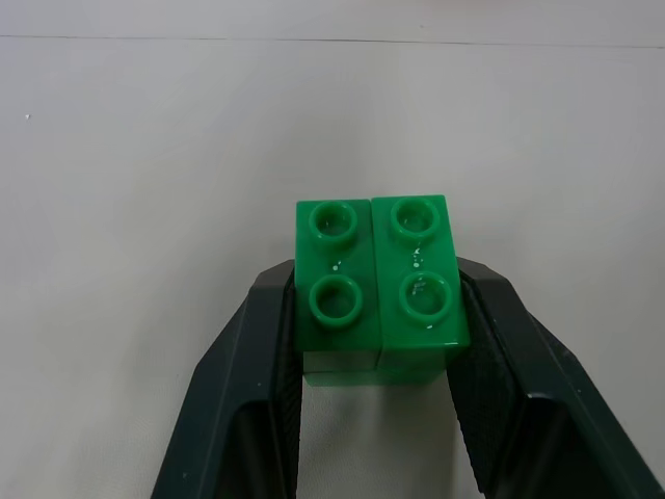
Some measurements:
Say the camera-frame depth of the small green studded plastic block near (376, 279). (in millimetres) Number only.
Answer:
79
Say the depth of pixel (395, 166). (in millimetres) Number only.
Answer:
134
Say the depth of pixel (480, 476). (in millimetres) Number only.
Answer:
72
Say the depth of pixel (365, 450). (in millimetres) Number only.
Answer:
88
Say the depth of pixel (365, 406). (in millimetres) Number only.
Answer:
92
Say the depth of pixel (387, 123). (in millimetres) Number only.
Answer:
145
